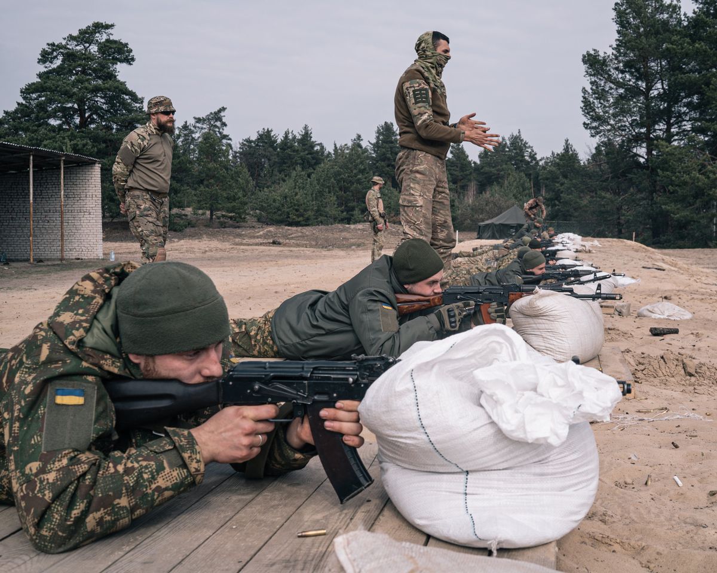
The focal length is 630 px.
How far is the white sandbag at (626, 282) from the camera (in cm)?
868.8
